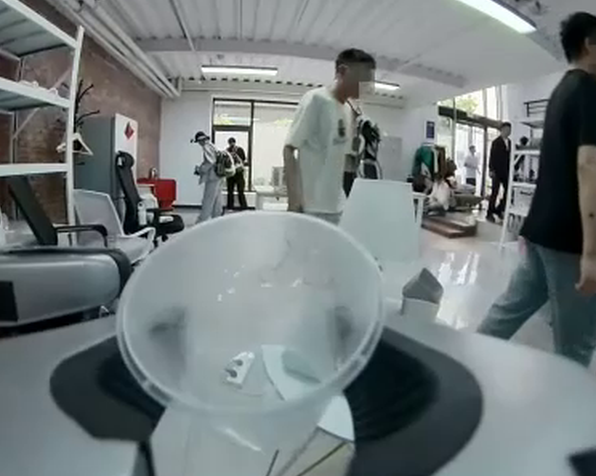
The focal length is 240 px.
between point (98,181) and point (353,16) which is further from camera
The farther one is point (353,16).

Determine the distance from point (255,40) to point (154,98). Report lengths in feet.
About 8.6 feet.

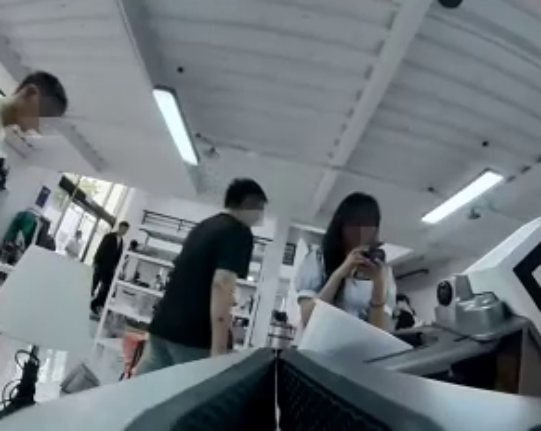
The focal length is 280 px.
between point (168,60) and point (118,127) which is further from camera
The farther one is point (118,127).

Determine the distance from point (205,303) to point (168,60). Report lengths in feet.
About 7.4 feet.

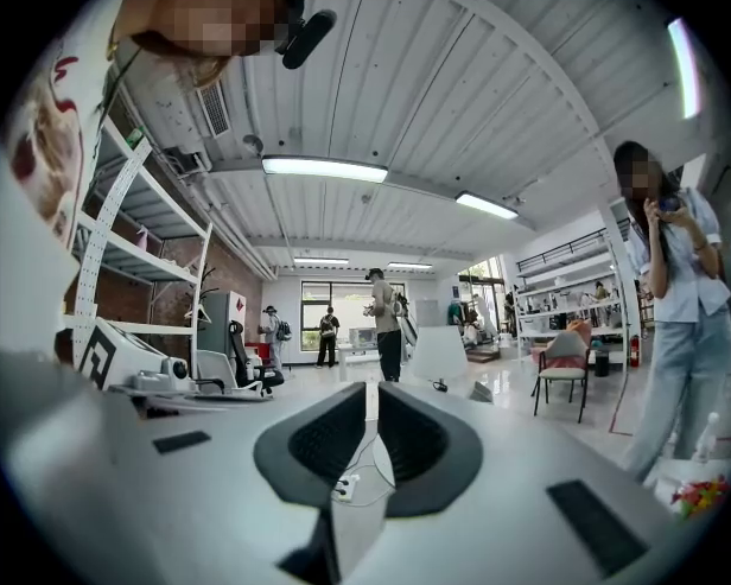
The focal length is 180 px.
between point (428,226) and point (271,299) which is further from camera
The farther one is point (271,299).

Determine the distance from point (337,132) to point (453,360). Report lengths in feet.
About 7.1 feet.

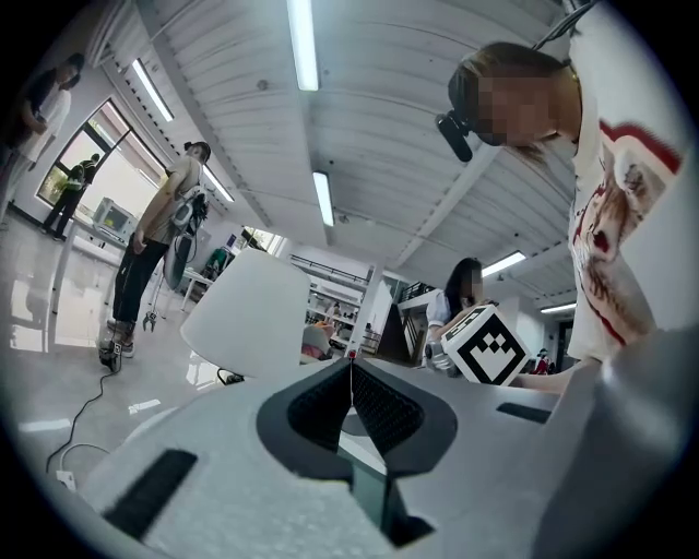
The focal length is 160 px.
between point (250,365) and point (357,340) which is further from camera
The farther one is point (357,340).

Determine the distance from point (250,365) to point (449,235). Report lengths in feet.
About 10.7 feet.

